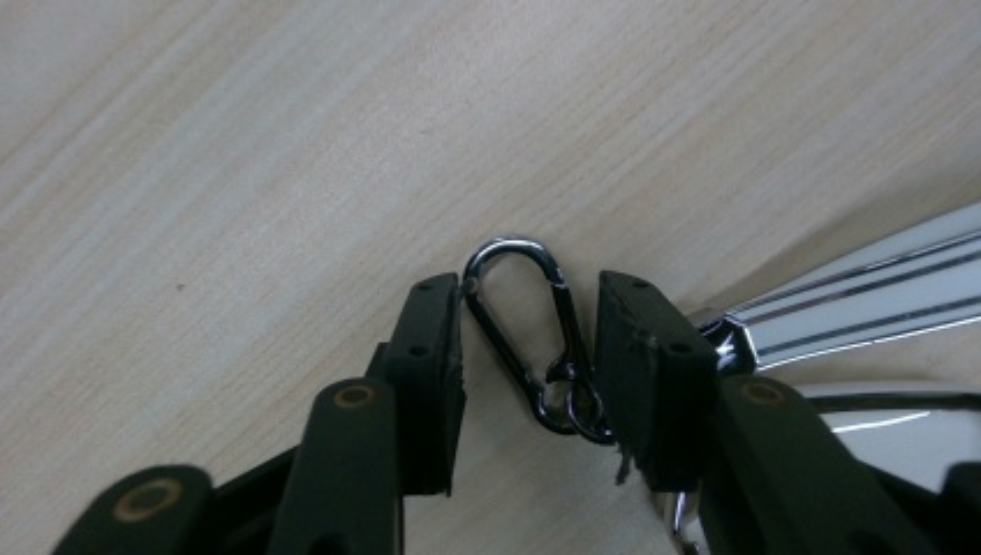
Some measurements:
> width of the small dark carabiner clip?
approx. 0.7 inches
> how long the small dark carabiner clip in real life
approx. 1.9 inches
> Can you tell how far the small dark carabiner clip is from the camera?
approx. 4.6 inches
